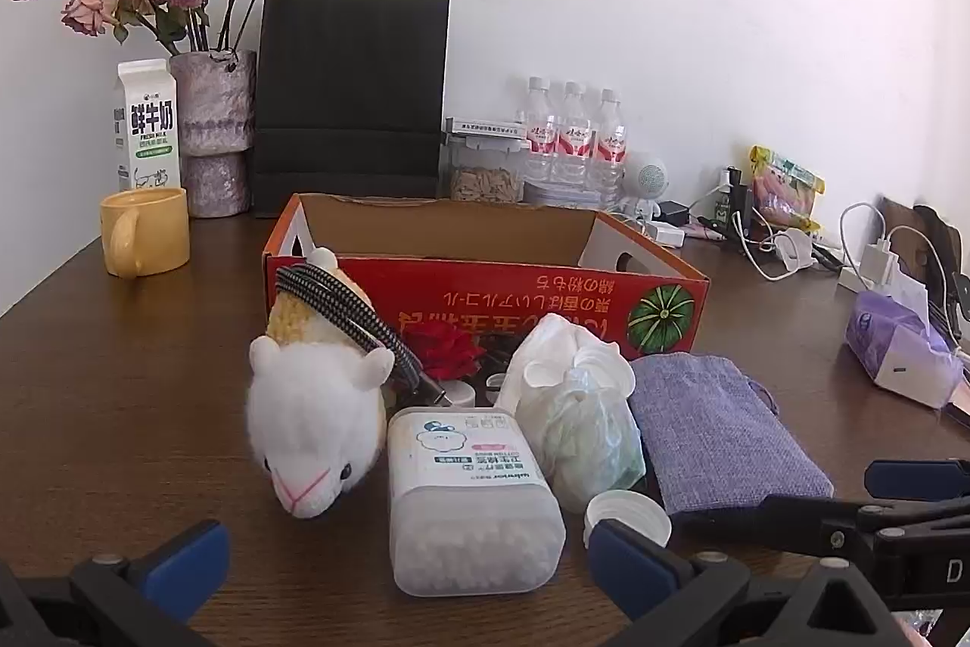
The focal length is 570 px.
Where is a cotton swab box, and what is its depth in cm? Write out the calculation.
Pixel: (467, 501)
Endpoints: (390, 502), (555, 499)
Apparent size = sqrt((555 - 390)^2 + (502 - 499)^2) = 165 px
Physical size ≈ 6.4 cm
Distance = focal length * physical size / apparent size = 570 * 6.4 / 165 = 22.1 cm
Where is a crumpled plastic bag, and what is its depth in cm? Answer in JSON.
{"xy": [580, 410], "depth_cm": 24.7}
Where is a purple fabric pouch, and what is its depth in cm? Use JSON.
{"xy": [716, 433], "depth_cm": 26.9}
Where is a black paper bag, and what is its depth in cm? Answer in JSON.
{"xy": [349, 100], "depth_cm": 68.7}
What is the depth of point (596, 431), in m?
0.24
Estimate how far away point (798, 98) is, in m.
0.81
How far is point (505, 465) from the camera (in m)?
0.22
